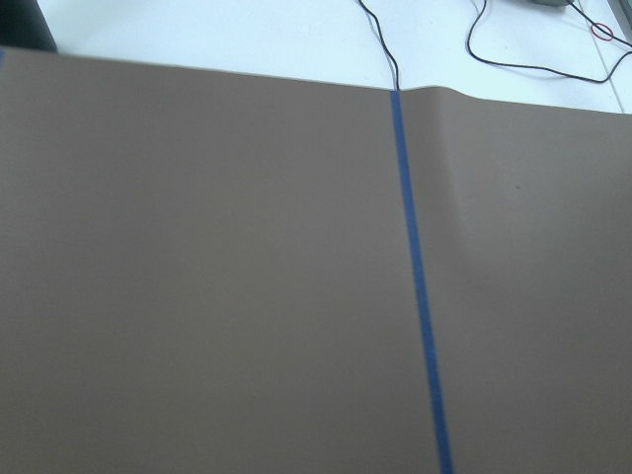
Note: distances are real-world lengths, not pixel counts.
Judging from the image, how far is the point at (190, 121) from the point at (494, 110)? about 0.330 meters
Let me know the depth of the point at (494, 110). about 0.514 meters
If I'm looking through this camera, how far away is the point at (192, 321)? about 0.362 meters
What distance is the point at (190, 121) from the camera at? about 0.447 meters
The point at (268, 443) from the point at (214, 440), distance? about 0.038 meters
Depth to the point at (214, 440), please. about 0.327 meters
